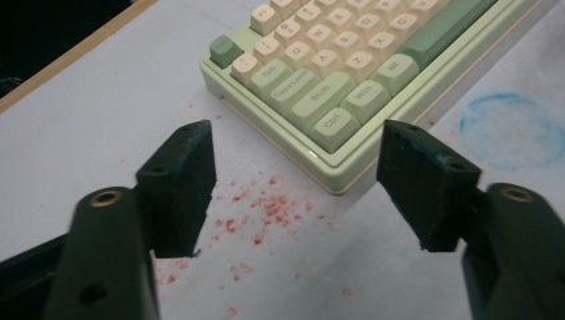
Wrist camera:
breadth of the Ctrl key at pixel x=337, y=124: 0.022 m.
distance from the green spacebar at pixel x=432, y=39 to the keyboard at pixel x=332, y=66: 0.056 m.
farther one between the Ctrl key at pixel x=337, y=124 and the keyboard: The keyboard.
